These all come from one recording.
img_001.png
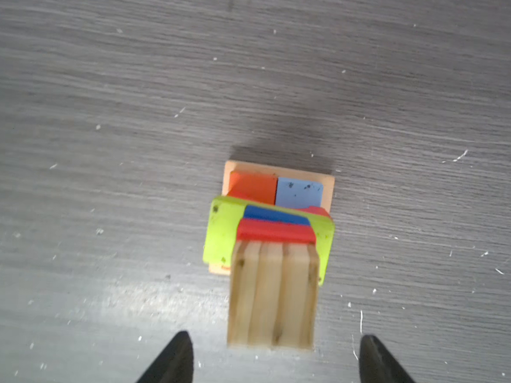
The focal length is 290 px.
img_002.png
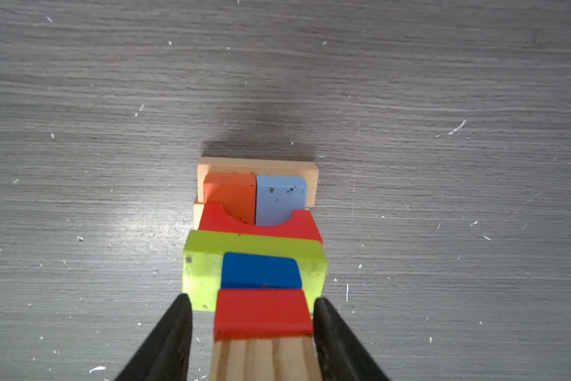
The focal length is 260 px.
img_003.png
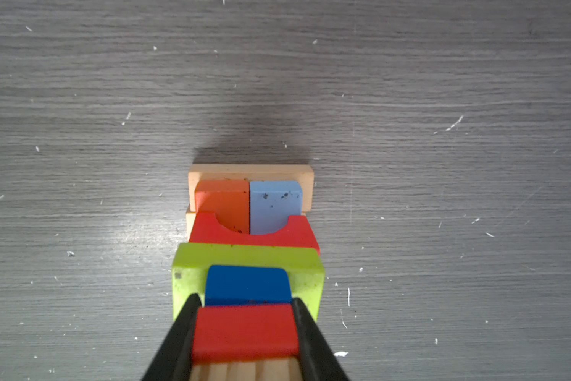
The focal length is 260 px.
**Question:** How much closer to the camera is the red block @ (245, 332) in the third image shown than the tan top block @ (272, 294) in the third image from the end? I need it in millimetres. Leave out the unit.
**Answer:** 28

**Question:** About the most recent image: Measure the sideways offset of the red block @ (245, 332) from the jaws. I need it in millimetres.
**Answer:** left by 2

